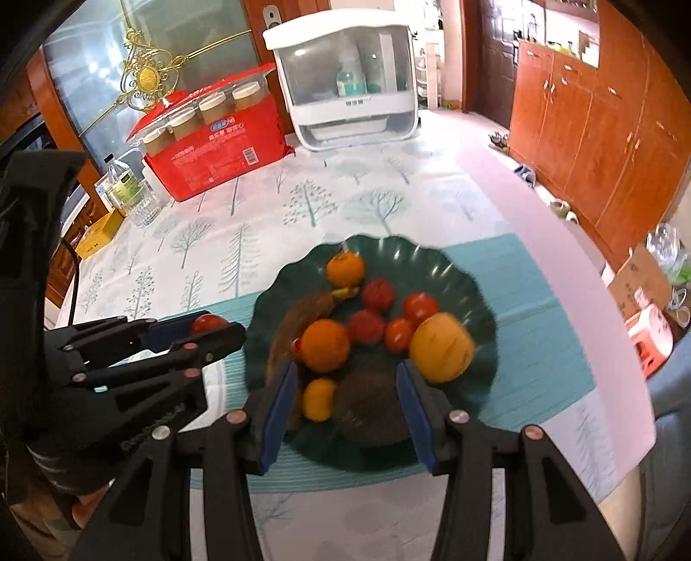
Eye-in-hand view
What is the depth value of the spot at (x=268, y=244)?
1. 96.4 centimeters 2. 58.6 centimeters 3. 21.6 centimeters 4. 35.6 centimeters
4
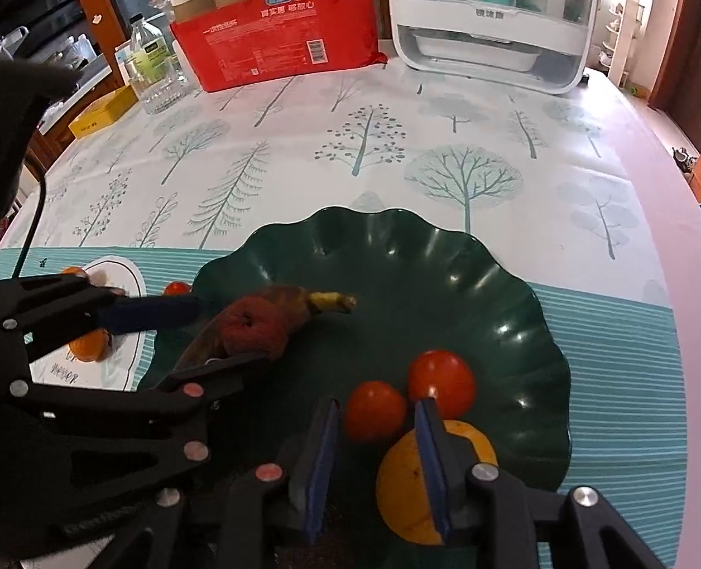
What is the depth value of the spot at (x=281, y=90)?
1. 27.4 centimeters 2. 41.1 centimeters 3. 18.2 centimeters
2
